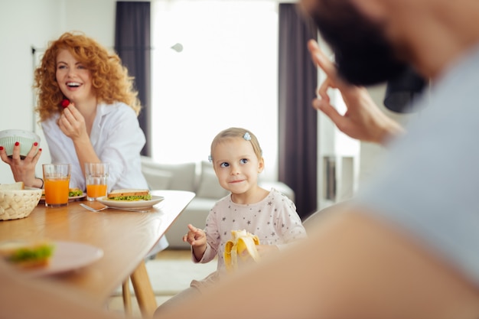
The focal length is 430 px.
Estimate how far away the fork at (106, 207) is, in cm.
139.1
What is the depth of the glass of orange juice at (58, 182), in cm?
150.0
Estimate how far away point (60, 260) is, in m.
0.645
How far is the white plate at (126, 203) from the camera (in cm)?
139.6
